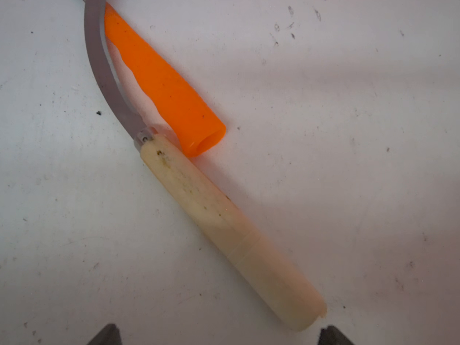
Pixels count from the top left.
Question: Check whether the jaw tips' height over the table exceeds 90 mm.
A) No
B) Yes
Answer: A)

